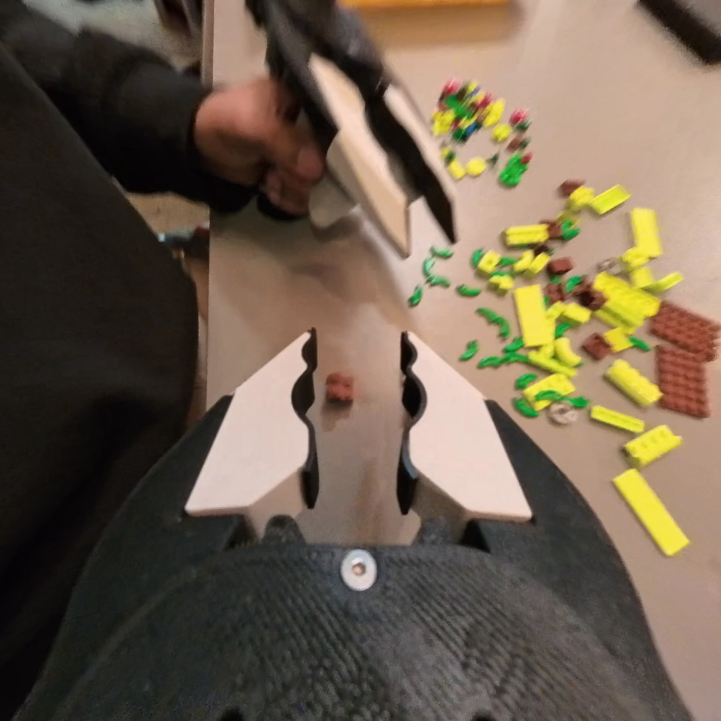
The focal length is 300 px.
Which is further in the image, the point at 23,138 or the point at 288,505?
the point at 23,138

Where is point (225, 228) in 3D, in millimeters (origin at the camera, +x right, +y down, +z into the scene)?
(-112, -110, 253)

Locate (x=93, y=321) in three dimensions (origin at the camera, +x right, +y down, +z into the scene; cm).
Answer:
(-14.8, -2.2, 16.8)

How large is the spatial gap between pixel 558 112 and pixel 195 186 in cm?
35.7

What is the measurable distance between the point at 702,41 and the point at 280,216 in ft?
1.656

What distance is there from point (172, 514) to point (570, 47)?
1.795 feet

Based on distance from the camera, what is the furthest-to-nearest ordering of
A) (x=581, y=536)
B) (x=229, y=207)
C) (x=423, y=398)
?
(x=229, y=207), (x=423, y=398), (x=581, y=536)

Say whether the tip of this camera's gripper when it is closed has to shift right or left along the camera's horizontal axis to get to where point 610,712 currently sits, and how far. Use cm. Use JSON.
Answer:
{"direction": "right", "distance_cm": 3.1}

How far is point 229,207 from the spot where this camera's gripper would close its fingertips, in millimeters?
184

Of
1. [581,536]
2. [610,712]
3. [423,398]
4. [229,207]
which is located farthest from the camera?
[229,207]

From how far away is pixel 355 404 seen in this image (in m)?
0.211

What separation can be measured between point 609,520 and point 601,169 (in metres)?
0.304

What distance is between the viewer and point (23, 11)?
0.670 feet

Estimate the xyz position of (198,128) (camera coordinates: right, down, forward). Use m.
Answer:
(-0.107, -0.154, 0.200)

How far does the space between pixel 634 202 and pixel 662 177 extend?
4.7 centimetres

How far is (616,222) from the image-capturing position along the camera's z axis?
0.873 ft

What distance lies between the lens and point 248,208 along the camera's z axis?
259 millimetres

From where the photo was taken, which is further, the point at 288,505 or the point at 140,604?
the point at 288,505

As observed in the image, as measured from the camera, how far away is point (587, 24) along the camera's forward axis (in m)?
0.355

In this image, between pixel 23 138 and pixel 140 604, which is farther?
pixel 23 138

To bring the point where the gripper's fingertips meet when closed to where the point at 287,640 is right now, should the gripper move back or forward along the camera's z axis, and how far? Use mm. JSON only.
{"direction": "back", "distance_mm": 110}

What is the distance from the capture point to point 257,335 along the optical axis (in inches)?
8.84

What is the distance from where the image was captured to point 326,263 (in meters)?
0.245

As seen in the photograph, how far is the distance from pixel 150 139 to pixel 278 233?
0.323 feet

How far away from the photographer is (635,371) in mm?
220

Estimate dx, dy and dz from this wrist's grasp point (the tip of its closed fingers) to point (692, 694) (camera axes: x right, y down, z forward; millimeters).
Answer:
(180, 196, 12)

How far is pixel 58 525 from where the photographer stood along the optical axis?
14.3 centimetres
